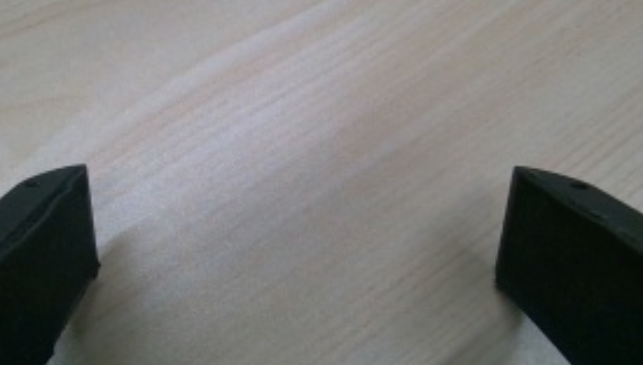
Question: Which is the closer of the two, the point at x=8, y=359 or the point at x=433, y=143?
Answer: The point at x=8, y=359

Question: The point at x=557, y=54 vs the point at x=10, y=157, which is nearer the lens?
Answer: The point at x=10, y=157

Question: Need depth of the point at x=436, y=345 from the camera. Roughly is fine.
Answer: 10 cm

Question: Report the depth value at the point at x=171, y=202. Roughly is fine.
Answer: 11 cm

